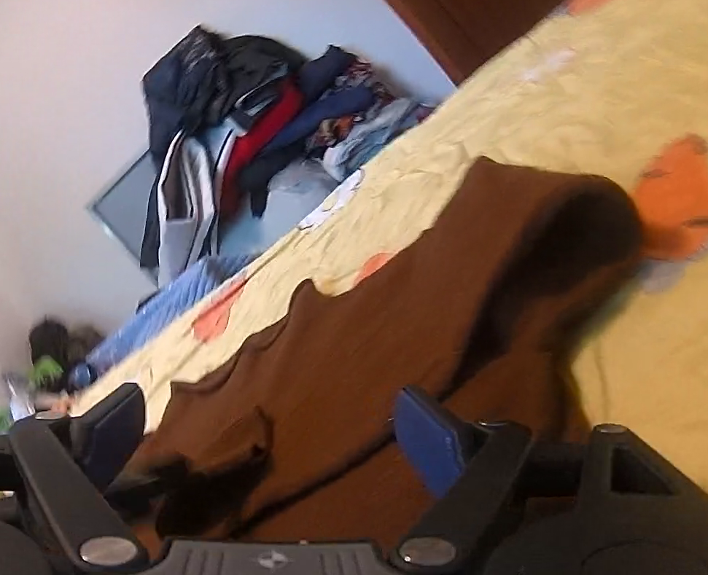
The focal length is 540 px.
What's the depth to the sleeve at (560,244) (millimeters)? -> I'd estimate 184mm.
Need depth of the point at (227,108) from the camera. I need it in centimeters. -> It's roughly 177.0cm from the lens.
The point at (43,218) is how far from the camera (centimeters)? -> The depth is 246.3cm.
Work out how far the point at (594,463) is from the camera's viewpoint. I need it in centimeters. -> About 7.9cm.
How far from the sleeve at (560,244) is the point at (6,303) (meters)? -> It comes to 3.205m.
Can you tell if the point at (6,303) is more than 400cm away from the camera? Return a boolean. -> False
